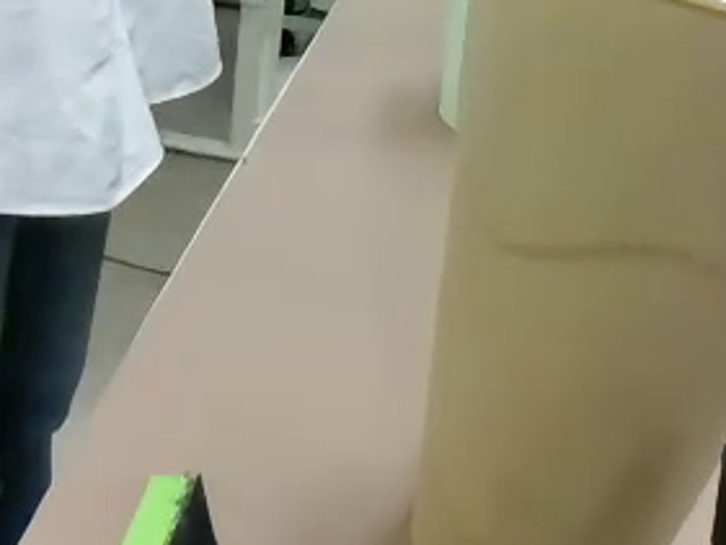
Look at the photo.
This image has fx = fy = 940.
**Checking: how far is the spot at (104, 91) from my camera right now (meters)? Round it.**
The estimated depth of the spot at (104, 91) from the camera is 0.54 m.

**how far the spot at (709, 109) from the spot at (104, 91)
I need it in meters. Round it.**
In the real scene, the spot at (709, 109) and the spot at (104, 91) are separated by 0.47 m, point to point.

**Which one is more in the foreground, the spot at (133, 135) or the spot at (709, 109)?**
When the spot at (133, 135) and the spot at (709, 109) are compared by distance to the camera, the closer is the spot at (709, 109).

